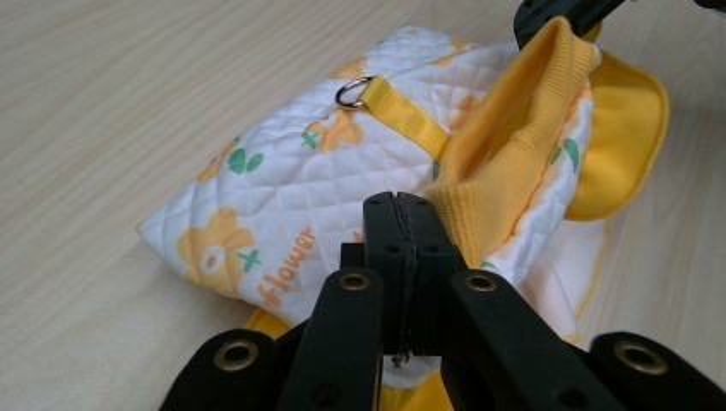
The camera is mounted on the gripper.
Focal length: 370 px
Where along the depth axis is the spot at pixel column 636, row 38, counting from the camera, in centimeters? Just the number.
31.7
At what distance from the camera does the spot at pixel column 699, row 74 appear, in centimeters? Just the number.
30.3
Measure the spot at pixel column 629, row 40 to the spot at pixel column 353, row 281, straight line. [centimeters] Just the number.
36.9
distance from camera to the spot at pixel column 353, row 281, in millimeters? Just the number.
71
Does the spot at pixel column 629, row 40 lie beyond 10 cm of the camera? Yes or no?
Yes.
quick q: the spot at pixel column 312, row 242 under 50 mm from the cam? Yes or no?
No.
